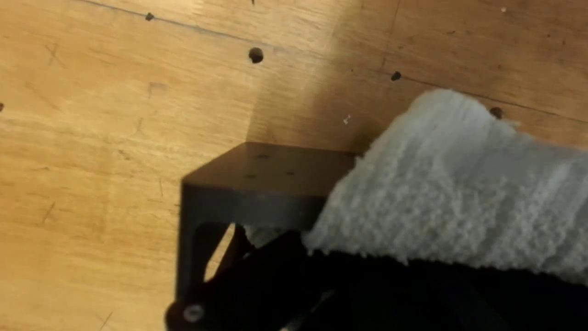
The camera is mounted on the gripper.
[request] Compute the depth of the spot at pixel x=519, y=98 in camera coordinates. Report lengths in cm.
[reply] About 21.8 cm
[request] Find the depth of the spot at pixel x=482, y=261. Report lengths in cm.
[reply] About 8.2 cm
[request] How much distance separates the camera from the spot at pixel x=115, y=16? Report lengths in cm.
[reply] About 20.9 cm
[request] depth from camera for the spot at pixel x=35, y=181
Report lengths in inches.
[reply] About 8.9 in
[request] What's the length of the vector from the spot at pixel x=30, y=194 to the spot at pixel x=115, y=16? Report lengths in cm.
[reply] About 13.1 cm
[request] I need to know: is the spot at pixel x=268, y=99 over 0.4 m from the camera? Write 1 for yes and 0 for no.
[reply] 0
